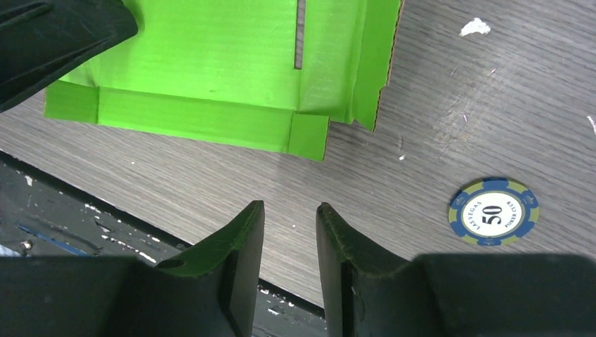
Input: Suppose the small blue round token near (493, 208) and a cup placed at the exact middle of the image trade positions. Which way does the cup travel, right or left?
A. right
B. left
Output: A
Input: Hit the small blue round token near (493, 208) sideways toward the farthest side edge of the frame. Which way is that, left or right?
A. left
B. right
Output: A
